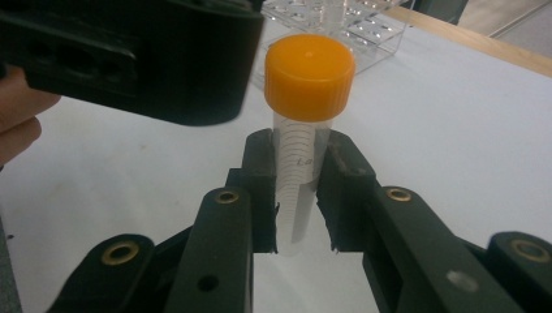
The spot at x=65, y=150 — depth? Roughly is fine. 24cm
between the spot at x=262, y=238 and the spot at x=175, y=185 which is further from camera the spot at x=175, y=185
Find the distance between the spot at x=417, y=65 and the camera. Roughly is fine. 33cm
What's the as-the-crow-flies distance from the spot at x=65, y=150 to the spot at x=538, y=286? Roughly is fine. 29cm
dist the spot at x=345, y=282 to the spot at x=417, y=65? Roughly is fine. 27cm
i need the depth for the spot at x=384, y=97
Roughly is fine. 29cm
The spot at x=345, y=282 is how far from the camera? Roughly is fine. 17cm
